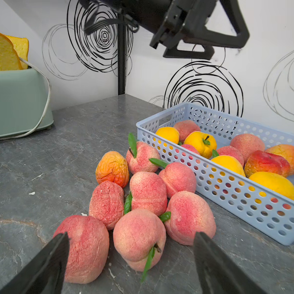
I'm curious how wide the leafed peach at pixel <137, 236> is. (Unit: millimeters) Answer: 63
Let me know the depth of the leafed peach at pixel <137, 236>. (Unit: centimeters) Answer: 19.4
